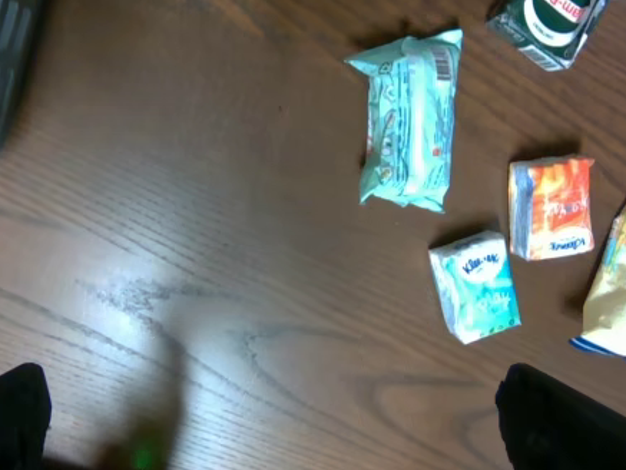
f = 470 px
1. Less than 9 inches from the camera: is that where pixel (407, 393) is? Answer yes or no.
No.
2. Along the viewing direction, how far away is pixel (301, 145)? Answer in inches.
13.4 inches.
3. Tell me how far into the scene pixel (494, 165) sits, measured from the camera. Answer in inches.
14.5 inches.
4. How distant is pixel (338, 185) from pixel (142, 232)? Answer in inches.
5.9 inches.
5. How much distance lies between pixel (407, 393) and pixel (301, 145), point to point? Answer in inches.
9.0 inches.
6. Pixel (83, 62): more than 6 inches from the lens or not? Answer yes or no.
Yes.
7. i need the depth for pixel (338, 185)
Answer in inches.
13.9 inches.
